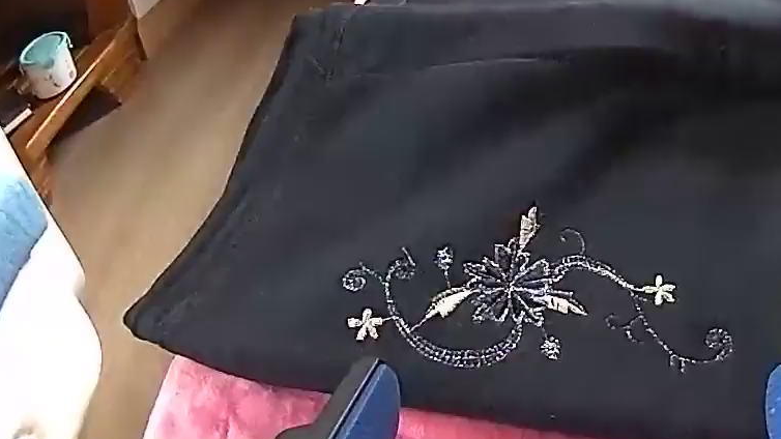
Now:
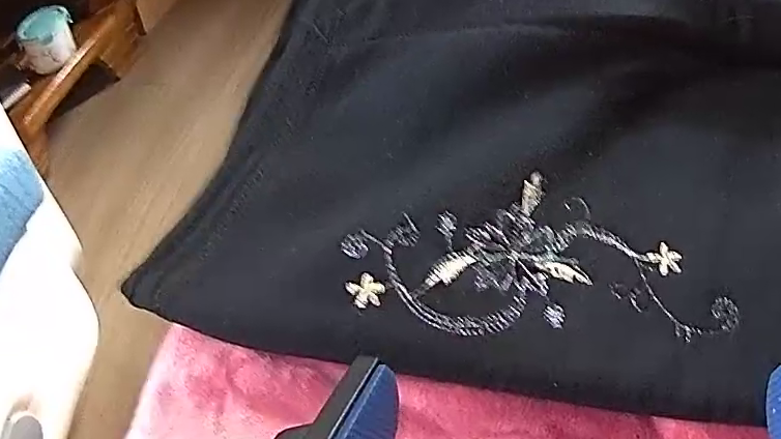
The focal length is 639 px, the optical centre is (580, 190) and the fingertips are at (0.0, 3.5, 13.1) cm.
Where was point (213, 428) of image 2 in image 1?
out of view
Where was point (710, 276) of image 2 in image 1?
[704, 307]
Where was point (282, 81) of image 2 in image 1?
[280, 113]
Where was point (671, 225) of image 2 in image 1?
[666, 256]
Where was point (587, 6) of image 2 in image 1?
[580, 37]
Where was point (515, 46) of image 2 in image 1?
[510, 78]
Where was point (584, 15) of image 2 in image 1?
[577, 46]
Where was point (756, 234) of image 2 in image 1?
[750, 264]
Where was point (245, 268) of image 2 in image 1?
[247, 301]
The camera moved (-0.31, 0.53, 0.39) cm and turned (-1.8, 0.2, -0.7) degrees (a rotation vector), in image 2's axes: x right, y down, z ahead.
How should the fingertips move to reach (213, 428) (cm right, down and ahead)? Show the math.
Same point in image 1: out of view, so can't triangulate
Depth by eye ≈ 20.1 cm
Right of the camera ≈ -13.9 cm
Down from the camera ≈ 9.0 cm
Offset = (right, down, depth) − fingertips = (-13.9, 9.0, 20.1) − (0.0, 3.5, 13.1) = (-13.9, 5.5, 7.0) cm
Would closing now pinch that exact spot? no
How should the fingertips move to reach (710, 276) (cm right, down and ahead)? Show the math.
Same point in image 1: (704, 307)
Lens distortion: small
With the camera's turn undone = (704, 307) rotated by (1.8, -0.2, 0.7) degrees = (700, 288)
Shift in y = 288 − 276 = 12 px
Pixels from centre = 288 − 190 = 98 px
Depth = (focal length × move down − pixels from centre × move ahead) ÷ shift = (639 × 0.53 − 98 × 0.39) ÷ 12 = (338.67 − 38.22) ÷ 12 = 300.45 ÷ 12 = 25.0 cm
Right of the camera ≈ 5.2 cm
Down from the camera ≈ 3.5 cm
Offset = (right, down, depth) − fingertips = (5.2, 3.5, 25.0) − (0.0, 3.5, 13.1) = (5.2, 0.0, 11.9) cm
Would closing now pinch that exact spot? no
